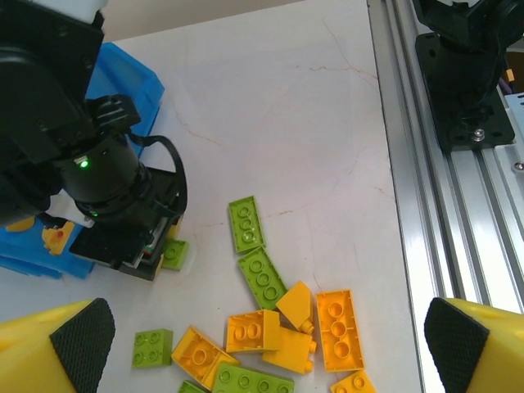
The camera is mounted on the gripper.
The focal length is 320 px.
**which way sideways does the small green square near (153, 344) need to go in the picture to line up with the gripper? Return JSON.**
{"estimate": "right"}

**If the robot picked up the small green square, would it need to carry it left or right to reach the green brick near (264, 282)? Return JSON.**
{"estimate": "right"}

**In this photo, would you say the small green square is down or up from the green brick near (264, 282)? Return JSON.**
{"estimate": "down"}

